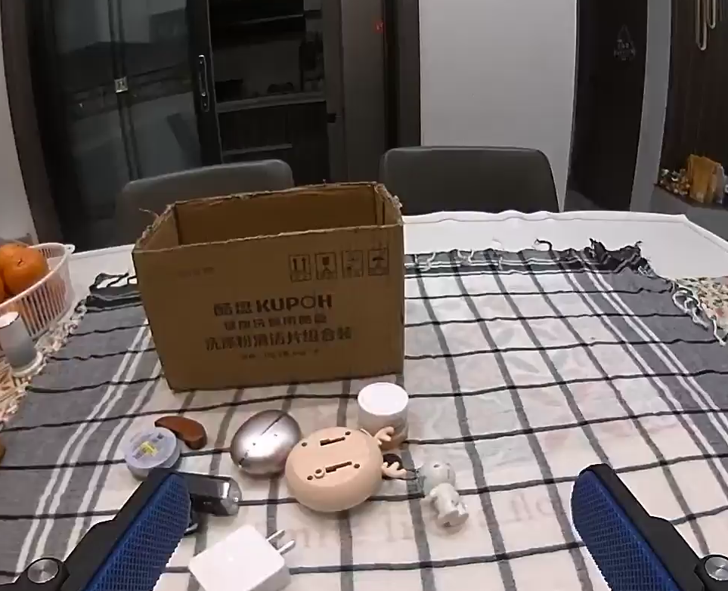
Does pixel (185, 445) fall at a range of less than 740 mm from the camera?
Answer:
Yes.
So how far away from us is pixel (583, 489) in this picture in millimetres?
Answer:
About 93 mm.
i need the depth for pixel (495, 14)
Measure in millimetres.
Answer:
About 1374 mm.
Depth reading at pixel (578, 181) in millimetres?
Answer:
About 3571 mm.
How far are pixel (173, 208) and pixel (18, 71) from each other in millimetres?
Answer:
About 1613 mm.
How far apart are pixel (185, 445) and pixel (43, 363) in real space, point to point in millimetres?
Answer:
About 283 mm.
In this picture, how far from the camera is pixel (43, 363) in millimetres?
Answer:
About 486 mm.
